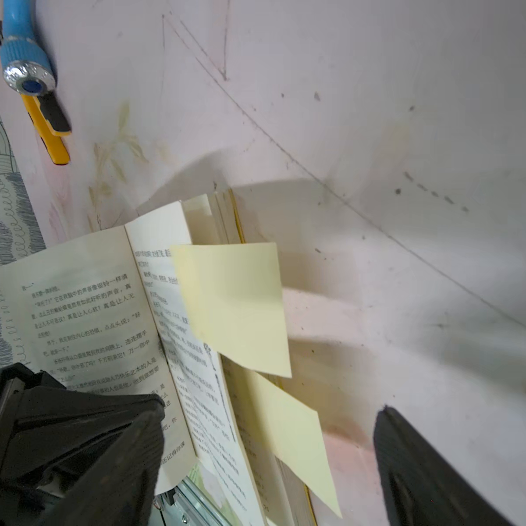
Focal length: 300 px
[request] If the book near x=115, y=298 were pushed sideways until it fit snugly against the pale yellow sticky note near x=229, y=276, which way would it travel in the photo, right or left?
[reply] right
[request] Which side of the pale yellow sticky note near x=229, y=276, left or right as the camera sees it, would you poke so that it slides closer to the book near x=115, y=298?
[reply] right
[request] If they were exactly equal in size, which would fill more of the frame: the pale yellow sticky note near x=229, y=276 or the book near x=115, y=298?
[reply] the pale yellow sticky note
